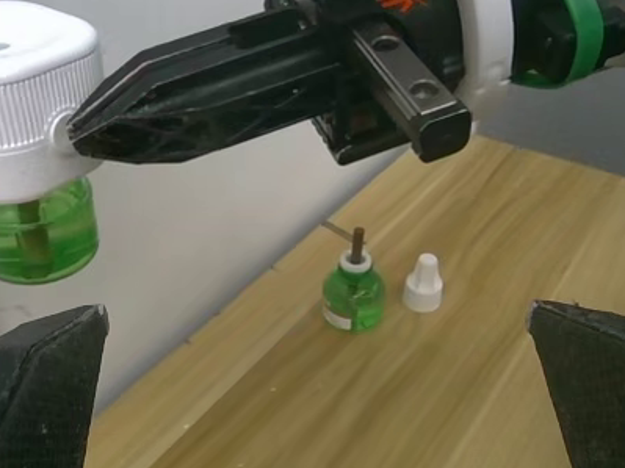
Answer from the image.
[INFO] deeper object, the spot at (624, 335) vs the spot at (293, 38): the spot at (293, 38)
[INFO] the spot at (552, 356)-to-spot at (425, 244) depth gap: 15.5 inches
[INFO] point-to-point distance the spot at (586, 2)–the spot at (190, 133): 4.4 inches
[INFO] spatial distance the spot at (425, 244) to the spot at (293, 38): 13.6 inches
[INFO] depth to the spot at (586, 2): 6.9 inches
